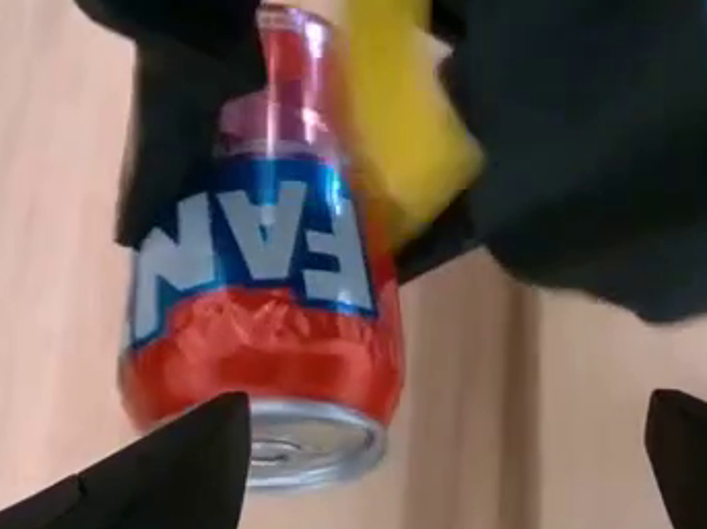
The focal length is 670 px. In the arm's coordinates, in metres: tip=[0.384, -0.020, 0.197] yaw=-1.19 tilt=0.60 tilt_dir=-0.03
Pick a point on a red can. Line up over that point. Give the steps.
Red can: at (262, 278)
Where the gripper would land: (402, 417)
Error right in the picture ≈ -0.031 m
Error up in the picture ≈ 0.027 m
Picture right, in the arm's axes = (cos(yaw), sin(yaw)) = (cos(-1.19), sin(-1.19)) = (0.372, -0.928)
Picture up, in the arm's axes = (-sin(yaw), cos(yaw)) = (0.928, 0.372)
Move = error right × picture right + error up × picture up = -0.031 × (0.372, -0.928) + 0.027 × (0.928, 0.372) = (0.014, 0.039) m
New position = tip + move = (0.384, -0.020) + (0.014, 0.039) = (0.398, 0.019) m
Distance to move = √(0.014² + 0.039²) = 0.041 m
Lined up already (within 0.02 m)? 0.041 ≥ 0.02, so no
